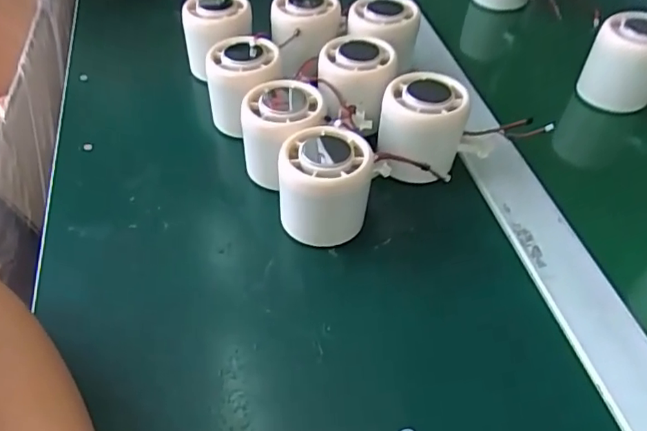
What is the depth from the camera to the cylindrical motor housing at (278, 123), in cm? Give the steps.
Edge pixels: (277, 79), (277, 191)
True size across the view ≈ 7.4 cm
Apparent size = 191 - 79 = 112 px
Focal length ≈ 550 px
Distance = focal length × true size / apparent size = 550 × 7.4 / 112 = 36.3 cm
